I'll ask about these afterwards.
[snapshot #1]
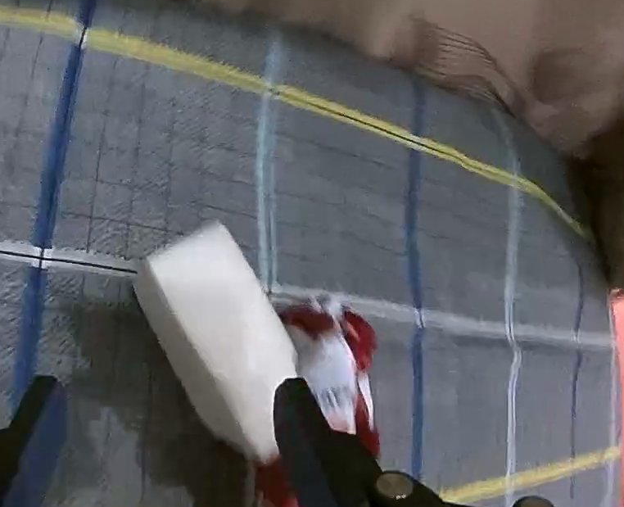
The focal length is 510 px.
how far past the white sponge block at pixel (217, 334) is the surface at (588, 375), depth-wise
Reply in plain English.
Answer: The surface at (588, 375) is more remote from the camera than the white sponge block at pixel (217, 334) by 0.245 m.
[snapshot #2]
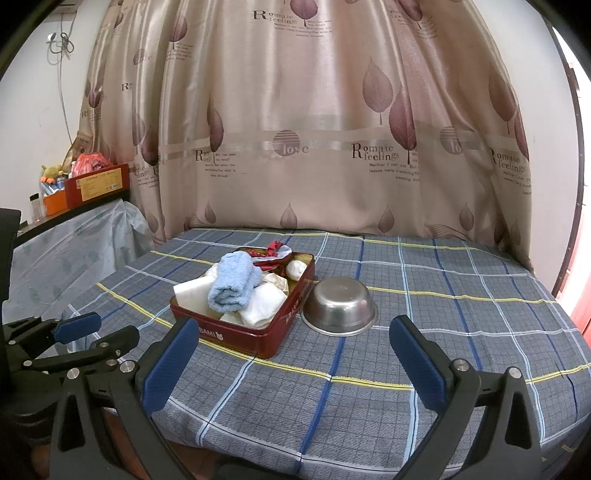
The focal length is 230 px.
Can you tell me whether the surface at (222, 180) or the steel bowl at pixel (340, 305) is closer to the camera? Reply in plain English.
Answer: Comparing how far the surface at (222, 180) and the steel bowl at pixel (340, 305) are from the camera, the nearer is the steel bowl at pixel (340, 305).
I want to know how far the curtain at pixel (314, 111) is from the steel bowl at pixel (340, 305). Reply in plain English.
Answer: Taking depth into account, the curtain at pixel (314, 111) and the steel bowl at pixel (340, 305) are 0.498 m apart.
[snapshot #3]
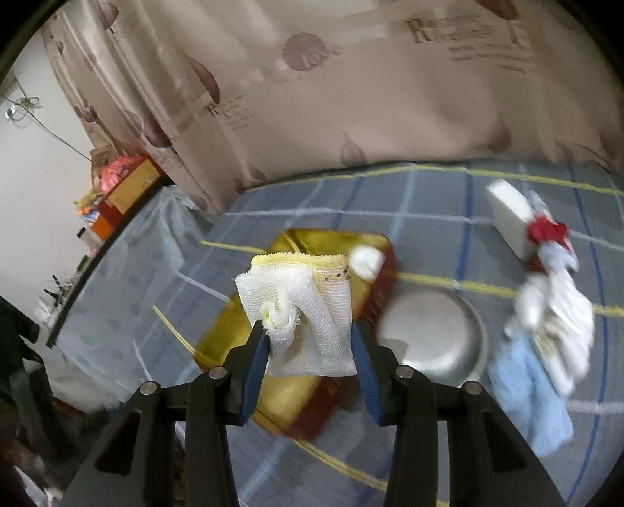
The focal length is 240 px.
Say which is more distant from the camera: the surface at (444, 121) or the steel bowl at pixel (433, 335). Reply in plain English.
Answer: Between the steel bowl at pixel (433, 335) and the surface at (444, 121), the one that lies farther from the camera is the surface at (444, 121).
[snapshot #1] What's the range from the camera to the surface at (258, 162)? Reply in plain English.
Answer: The camera is separated from the surface at (258, 162) by 0.246 m.
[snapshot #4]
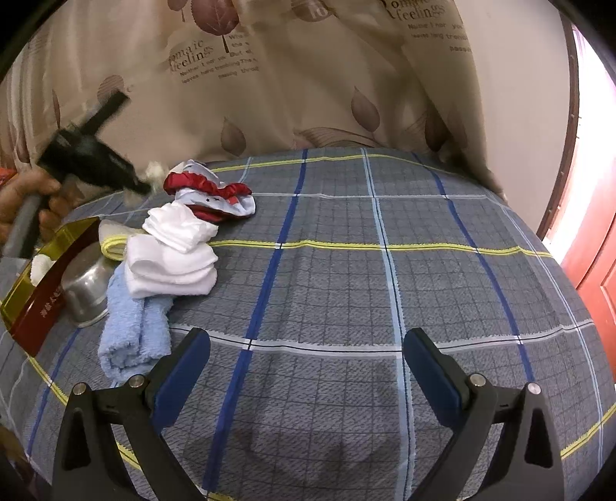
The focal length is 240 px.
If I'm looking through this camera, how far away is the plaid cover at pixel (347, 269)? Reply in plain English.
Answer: Measured from the camera, the plaid cover at pixel (347, 269) is 0.201 m away.
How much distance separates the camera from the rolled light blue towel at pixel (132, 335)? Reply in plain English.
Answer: The depth at the rolled light blue towel at pixel (132, 335) is 0.119 m.
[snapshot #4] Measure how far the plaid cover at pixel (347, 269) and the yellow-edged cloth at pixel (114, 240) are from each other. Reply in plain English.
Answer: The estimated distance from the yellow-edged cloth at pixel (114, 240) to the plaid cover at pixel (347, 269) is 0.235 m.
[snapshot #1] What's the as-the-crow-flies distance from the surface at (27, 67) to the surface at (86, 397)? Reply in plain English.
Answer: The 3D distance between the surface at (27, 67) and the surface at (86, 397) comes to 0.148 m.
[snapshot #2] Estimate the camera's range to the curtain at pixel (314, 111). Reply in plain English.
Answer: The range from the camera to the curtain at pixel (314, 111) is 0.527 m.
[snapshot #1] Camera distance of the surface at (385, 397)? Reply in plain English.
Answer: From the lens, the surface at (385, 397) is about 0.259 m away.
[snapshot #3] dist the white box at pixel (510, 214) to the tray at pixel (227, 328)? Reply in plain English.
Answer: Straight-line distance, the white box at pixel (510, 214) to the tray at pixel (227, 328): 0.371 m.
